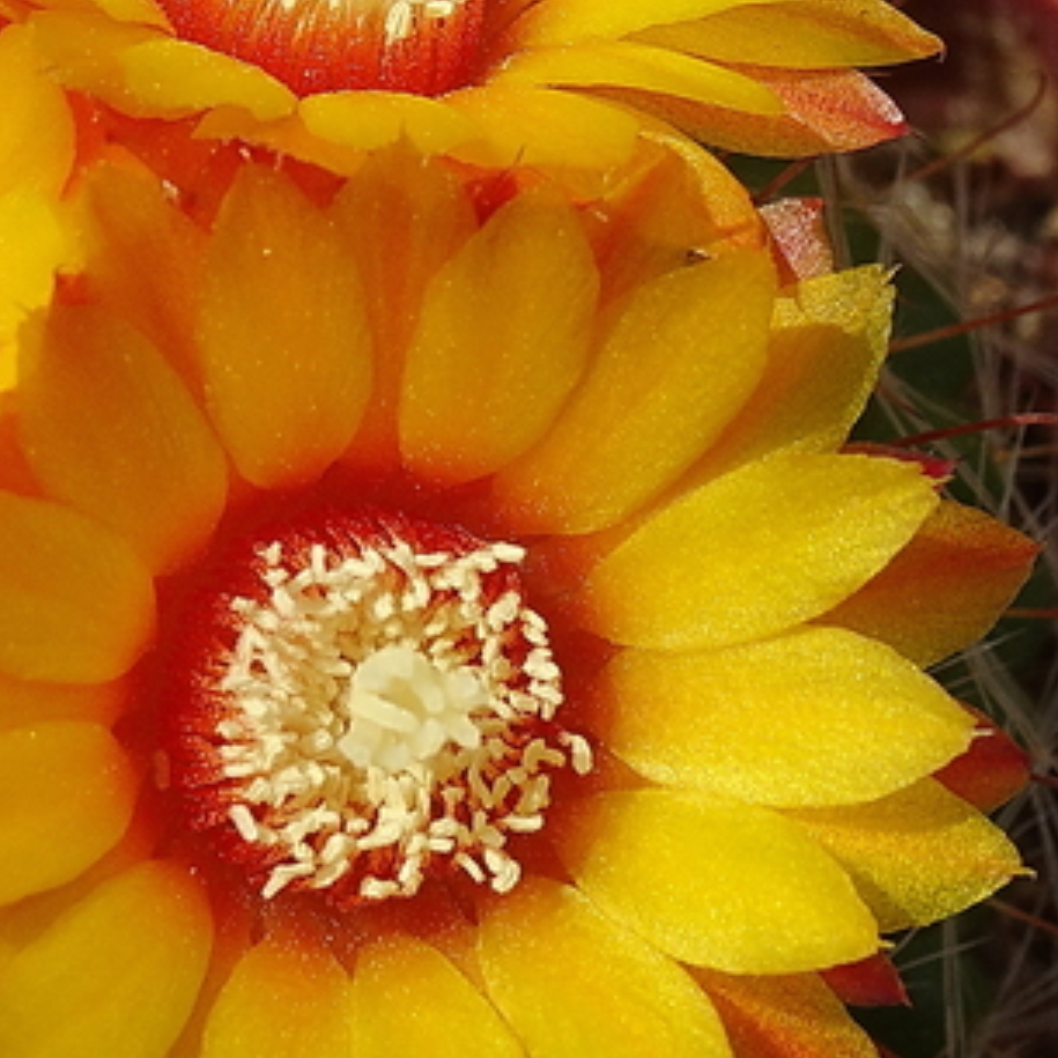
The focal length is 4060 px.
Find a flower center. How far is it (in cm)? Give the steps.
Pixel: (376, 712)
Edge pixels: (220, 844), (522, 591)
Apparent size = √((522 − 220)² + (844 − 591)²) = 394 px
Actual size ≈ 1.2 cm
Depth = focal length × actual size ÷ apparent size = 4060 × 1.2 ÷ 394 = 12.4 cm
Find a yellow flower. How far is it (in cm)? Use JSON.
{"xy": [397, 737], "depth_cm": 11.9}
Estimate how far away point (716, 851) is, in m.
0.116
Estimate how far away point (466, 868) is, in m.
0.120
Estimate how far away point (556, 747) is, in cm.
12.2
